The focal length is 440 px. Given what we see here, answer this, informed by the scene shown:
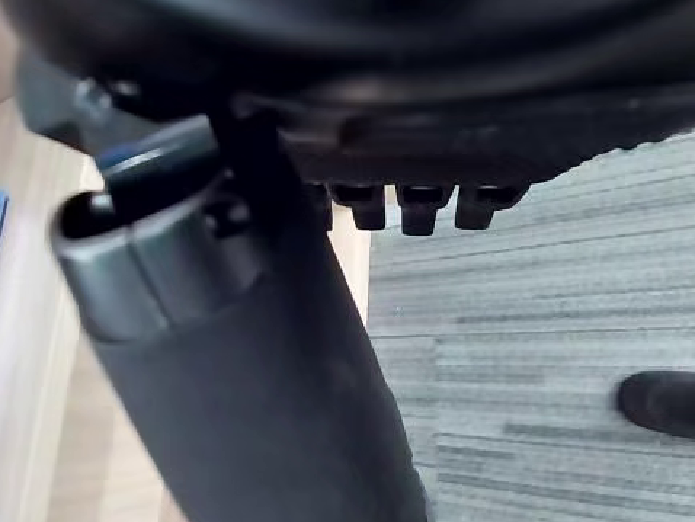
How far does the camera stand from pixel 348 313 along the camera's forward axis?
63mm

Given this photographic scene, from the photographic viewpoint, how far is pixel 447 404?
616mm

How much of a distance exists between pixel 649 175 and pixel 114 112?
652 millimetres

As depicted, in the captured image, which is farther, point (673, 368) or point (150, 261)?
point (673, 368)

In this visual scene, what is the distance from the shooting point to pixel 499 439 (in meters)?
0.569

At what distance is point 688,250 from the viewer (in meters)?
0.511

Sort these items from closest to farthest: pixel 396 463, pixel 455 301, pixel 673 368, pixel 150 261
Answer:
pixel 150 261 → pixel 396 463 → pixel 673 368 → pixel 455 301

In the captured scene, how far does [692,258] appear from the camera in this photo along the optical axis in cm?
50.7

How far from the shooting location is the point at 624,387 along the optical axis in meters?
0.505

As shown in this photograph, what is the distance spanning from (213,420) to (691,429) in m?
0.574

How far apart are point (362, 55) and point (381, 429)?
0.160ft

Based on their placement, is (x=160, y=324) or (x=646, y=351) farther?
(x=646, y=351)

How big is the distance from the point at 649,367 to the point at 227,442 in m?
0.593

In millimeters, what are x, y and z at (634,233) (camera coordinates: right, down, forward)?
(359, -34, 544)

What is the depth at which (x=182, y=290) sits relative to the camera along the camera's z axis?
0.153 feet

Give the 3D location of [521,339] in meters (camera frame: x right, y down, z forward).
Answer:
(0.235, 0.106, 0.584)

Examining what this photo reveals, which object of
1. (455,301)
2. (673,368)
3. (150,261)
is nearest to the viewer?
(150,261)

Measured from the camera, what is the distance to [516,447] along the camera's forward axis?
0.557 meters

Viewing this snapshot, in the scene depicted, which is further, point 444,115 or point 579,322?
point 579,322

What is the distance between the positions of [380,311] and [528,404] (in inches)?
10.07

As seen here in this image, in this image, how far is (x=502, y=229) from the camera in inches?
24.91

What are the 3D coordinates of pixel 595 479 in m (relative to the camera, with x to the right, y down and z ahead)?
(0.293, 0.257, 0.505)

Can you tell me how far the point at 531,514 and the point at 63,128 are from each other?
63.6 centimetres
